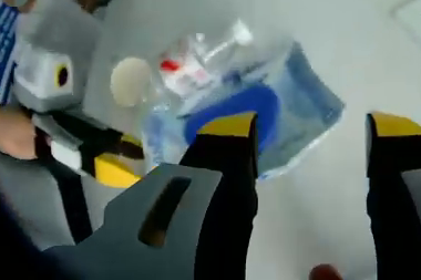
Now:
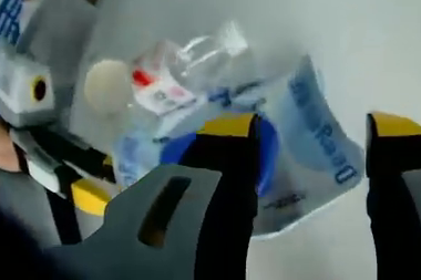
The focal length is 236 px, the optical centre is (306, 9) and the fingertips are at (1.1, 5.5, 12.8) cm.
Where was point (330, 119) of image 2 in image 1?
[316, 81]
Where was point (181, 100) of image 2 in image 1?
[201, 81]
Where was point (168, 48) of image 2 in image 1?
[190, 41]
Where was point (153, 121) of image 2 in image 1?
[176, 102]
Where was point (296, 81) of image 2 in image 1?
[290, 59]
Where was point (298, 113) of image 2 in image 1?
[293, 80]
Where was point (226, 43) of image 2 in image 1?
[235, 35]
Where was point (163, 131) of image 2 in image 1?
[185, 109]
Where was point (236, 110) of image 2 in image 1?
[245, 86]
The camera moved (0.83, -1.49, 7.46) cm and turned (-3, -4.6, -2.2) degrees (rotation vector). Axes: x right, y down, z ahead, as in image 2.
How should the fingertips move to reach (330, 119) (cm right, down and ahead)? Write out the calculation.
Same point in image 1: (316, 81)
Lens distortion: too large to triangulate
Depth ~ 13.1 cm
Right of the camera ~ 1.4 cm
Down from the camera ~ 6.6 cm
From the fingertips = (right, down, depth) - fingertips = (1.4, 6.6, 13.1) - (1.1, 5.5, 12.8) = (0.3, 1.1, 0.3) cm
Between the fingers? maybe
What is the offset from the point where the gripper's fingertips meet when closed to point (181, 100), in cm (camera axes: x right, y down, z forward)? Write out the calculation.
Same point in image 1: (201, 81)
Lens distortion: too large to triangulate
Depth ~ 17.6 cm
Right of the camera ~ -11.1 cm
Down from the camera ~ 8.0 cm
From the fingertips = (right, down, depth) - fingertips = (-11.1, 8.0, 17.6) - (1.1, 5.5, 12.8) = (-12.2, 2.5, 4.8) cm
Between the fingers? no
